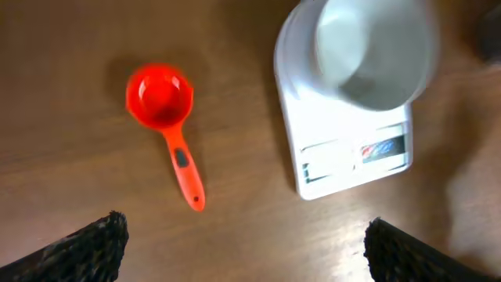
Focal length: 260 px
- gripper-frame up/down to the bowl at pixel (376, 51): 39 mm up
- the scoop at pixel (163, 99) L/R of the fingertips: left
- fingertips to the bowl at pixel (376, 51) along approach axis: 219 mm
- side shift to align with the bowl at pixel (376, 51): 136 mm to the right
- forward distance from fingertips along the gripper's axis to the scoop at pixel (163, 99): 178 mm
- the scale at pixel (344, 153) left or right of hand: right
